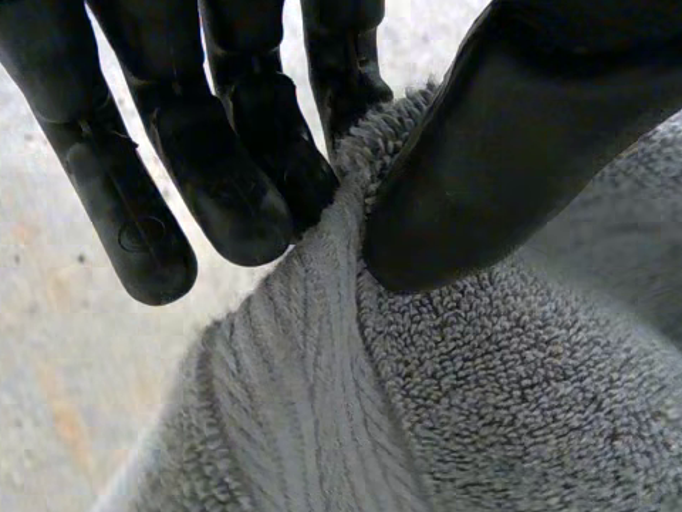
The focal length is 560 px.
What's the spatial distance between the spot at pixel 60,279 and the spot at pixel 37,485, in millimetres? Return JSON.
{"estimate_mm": 202}
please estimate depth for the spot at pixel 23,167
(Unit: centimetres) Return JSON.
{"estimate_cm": 61.2}
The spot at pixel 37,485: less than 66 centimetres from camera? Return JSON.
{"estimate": true}
